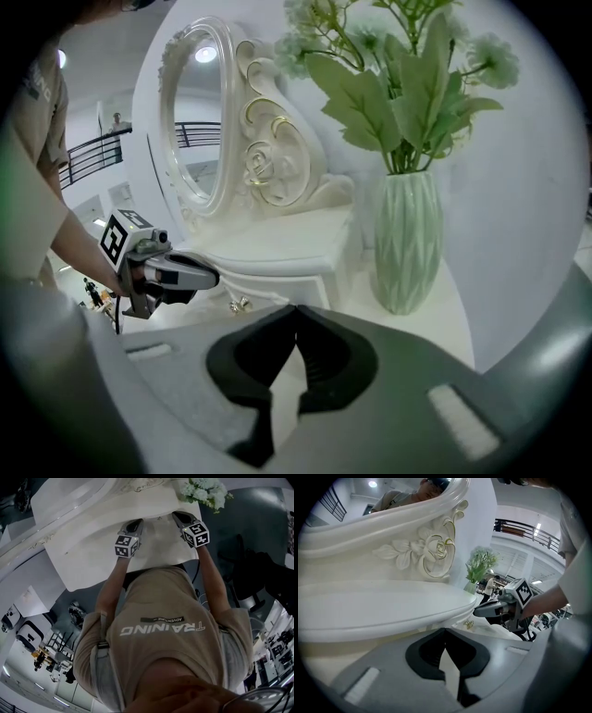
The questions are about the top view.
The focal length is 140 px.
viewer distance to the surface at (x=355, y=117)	7 centimetres
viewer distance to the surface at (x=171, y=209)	88 centimetres
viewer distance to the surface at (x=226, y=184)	27 centimetres
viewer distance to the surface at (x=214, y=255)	16 centimetres
